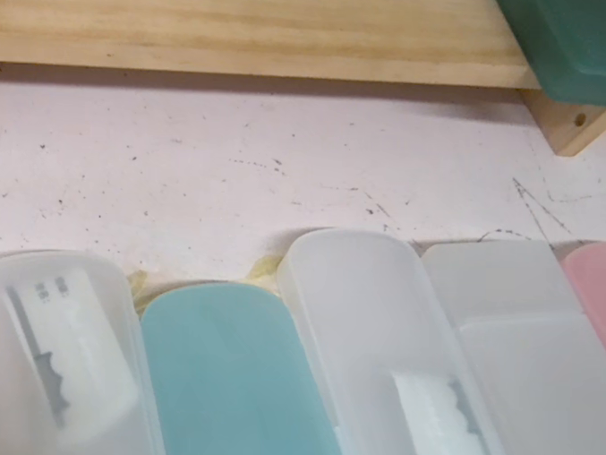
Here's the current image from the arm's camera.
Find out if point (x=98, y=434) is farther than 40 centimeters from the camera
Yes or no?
No
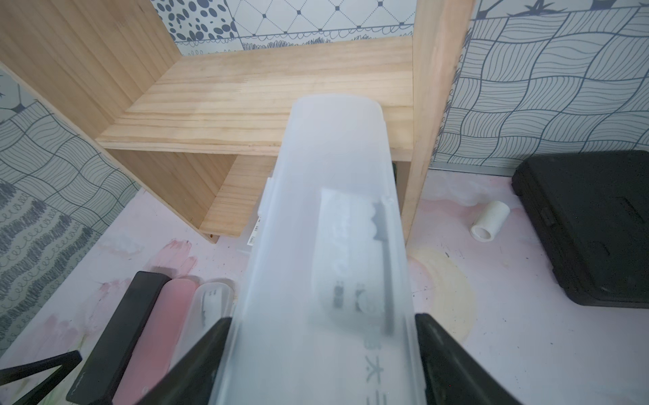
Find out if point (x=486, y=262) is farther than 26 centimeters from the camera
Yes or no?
Yes
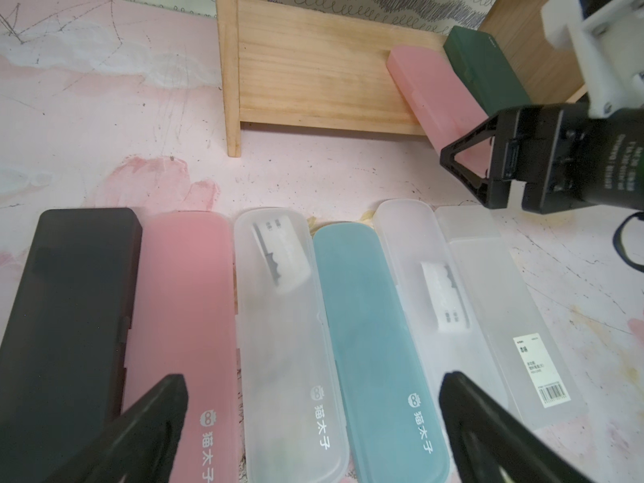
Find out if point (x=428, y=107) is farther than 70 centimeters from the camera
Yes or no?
No
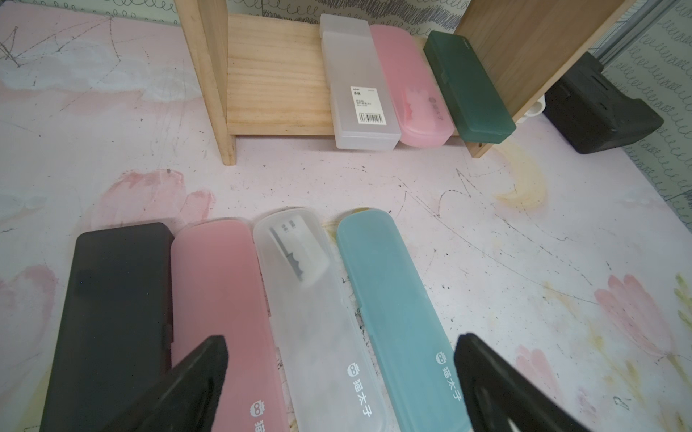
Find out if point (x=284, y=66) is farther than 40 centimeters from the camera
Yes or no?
No
